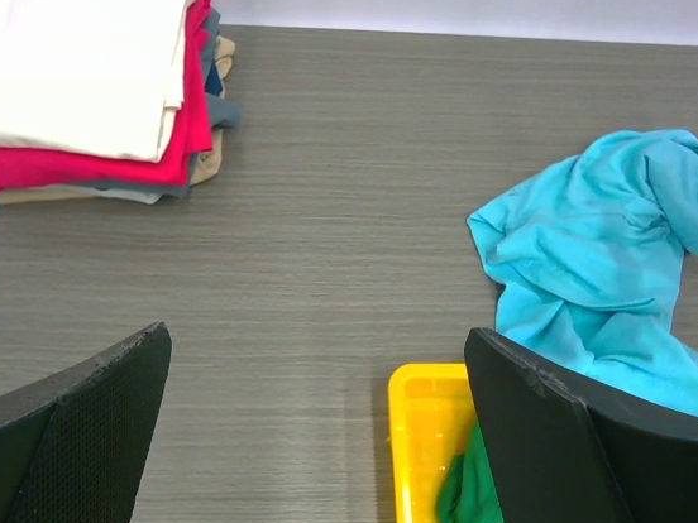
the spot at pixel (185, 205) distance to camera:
0.494 meters
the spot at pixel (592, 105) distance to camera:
0.599 meters
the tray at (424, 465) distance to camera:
0.396 meters
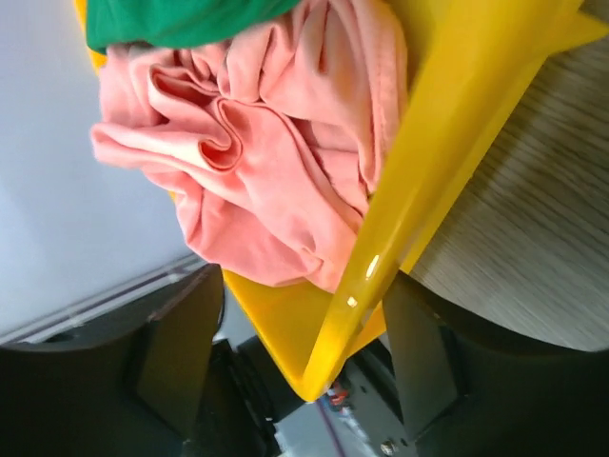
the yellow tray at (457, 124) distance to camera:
0.074 meters
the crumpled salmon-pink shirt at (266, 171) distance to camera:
0.193 meters
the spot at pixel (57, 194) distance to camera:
0.426 meters
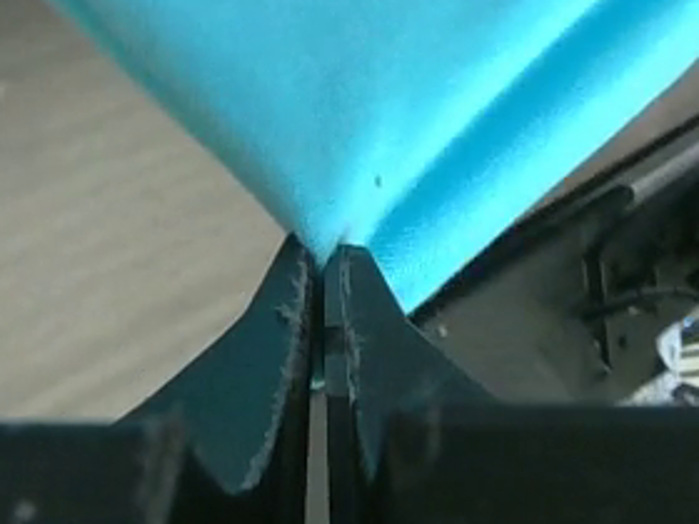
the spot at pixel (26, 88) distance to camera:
0.261 meters
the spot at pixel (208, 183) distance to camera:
0.309 meters
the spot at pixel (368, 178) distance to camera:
0.148 meters
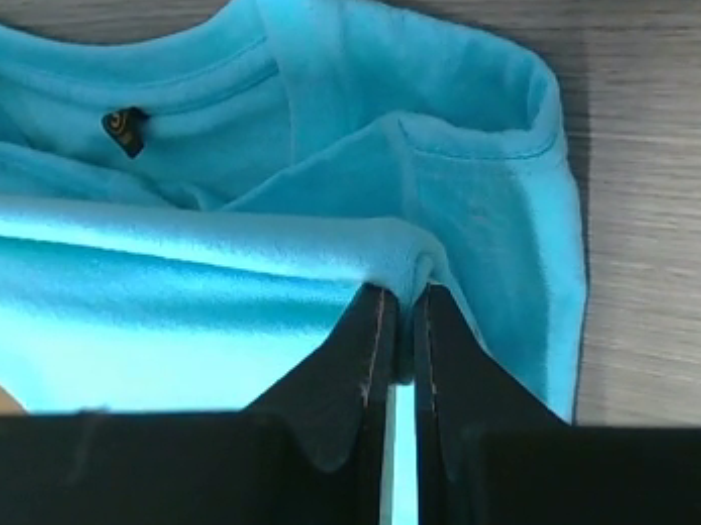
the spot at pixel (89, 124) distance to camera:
0.264 meters
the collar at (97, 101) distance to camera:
0.256 meters
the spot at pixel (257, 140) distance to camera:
0.231 meters
